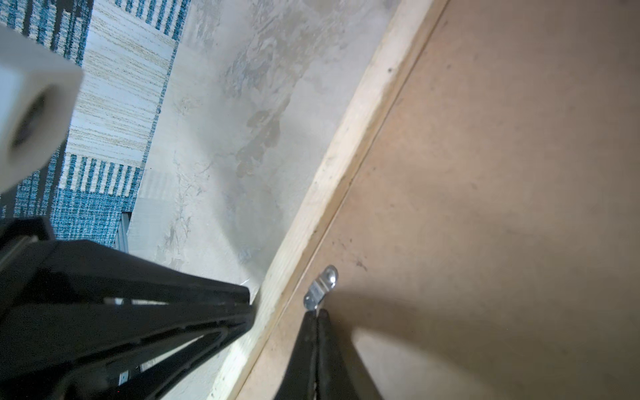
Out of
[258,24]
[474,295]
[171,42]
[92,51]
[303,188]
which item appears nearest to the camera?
[474,295]

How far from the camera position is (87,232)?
485 millimetres

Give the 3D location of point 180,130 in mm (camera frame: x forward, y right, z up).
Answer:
(301, -182, 84)

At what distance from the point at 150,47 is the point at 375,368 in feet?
1.827

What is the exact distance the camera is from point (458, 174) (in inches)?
2.88

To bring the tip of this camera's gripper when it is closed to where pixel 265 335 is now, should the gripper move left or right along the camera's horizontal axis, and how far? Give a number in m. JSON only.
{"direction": "left", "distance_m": 0.026}

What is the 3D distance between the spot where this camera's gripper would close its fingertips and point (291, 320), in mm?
24

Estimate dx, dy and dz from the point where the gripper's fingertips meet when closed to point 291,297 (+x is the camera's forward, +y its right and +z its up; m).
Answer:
(0.021, -0.012, 0.002)

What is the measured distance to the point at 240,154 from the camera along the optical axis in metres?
0.188

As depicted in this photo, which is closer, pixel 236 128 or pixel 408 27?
pixel 408 27

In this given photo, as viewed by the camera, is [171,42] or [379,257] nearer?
[379,257]

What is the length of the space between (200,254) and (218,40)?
0.725 ft

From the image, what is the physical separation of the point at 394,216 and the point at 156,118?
547 mm

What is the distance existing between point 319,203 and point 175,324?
7.5cm

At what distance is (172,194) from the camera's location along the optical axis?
0.960 ft

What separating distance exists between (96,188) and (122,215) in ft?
0.246

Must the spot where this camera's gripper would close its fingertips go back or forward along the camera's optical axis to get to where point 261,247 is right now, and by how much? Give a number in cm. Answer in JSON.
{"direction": "forward", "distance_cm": 5.9}

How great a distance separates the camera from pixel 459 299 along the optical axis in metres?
0.070

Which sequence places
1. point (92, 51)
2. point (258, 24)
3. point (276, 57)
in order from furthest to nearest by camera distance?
point (92, 51) > point (258, 24) > point (276, 57)

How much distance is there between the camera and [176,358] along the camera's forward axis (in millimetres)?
103

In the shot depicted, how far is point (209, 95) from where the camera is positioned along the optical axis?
0.818ft

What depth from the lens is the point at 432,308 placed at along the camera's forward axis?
0.074 metres

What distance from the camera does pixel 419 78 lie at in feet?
0.281

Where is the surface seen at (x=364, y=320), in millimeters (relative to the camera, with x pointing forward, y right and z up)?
(89, 19, -46)

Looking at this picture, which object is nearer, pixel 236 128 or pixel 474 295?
pixel 474 295

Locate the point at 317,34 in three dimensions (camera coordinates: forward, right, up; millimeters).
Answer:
(142, 1, 97)

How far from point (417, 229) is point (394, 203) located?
0.012 metres
